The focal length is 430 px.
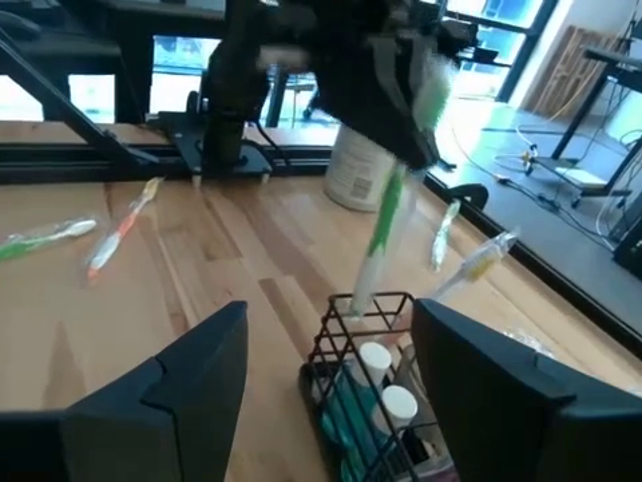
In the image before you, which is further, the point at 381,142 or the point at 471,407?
the point at 381,142

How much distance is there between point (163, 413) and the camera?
5.5 centimetres

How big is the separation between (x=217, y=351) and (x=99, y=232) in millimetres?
452

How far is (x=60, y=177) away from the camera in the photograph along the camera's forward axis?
513mm

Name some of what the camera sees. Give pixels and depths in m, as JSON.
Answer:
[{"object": "station", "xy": [375, 382], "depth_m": 0.281}]

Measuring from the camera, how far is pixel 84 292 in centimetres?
39.1

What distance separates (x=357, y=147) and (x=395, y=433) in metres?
0.435

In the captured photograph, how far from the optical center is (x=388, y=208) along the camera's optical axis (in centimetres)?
27.2

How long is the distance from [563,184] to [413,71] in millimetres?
3790

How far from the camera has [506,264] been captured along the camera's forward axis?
2.122 feet

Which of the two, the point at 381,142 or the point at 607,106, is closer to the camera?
the point at 381,142

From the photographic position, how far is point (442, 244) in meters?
0.630

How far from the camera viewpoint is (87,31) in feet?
2.620

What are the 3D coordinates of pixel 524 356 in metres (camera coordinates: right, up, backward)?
(0.034, -0.020, -0.075)

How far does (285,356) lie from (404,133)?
23.7 centimetres

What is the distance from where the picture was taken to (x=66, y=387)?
314mm

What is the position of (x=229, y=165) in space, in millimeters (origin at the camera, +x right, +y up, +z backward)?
(-134, 110, -624)

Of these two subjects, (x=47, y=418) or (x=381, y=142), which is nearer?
(x=47, y=418)
